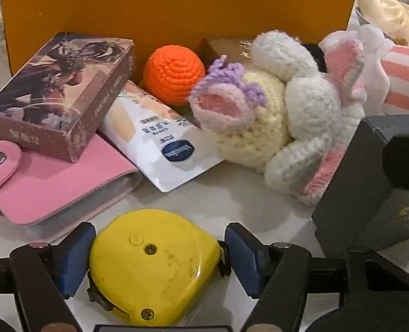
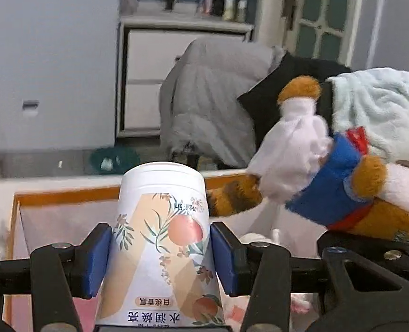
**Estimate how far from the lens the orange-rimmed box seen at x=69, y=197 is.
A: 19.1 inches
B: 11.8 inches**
B

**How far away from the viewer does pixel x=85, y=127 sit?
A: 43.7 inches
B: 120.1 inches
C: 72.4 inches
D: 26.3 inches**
C

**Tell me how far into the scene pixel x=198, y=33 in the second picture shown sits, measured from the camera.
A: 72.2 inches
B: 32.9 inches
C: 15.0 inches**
A

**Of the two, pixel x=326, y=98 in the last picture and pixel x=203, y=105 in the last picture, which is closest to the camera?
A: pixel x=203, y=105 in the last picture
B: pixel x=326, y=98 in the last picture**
B

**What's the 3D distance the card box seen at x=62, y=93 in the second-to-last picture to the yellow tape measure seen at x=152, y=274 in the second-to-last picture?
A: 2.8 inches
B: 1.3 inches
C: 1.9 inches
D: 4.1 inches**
D

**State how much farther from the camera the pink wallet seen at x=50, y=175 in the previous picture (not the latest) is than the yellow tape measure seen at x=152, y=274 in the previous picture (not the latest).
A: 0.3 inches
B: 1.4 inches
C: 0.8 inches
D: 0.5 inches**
B

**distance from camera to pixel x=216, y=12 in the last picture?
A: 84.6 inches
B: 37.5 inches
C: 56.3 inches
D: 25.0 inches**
A

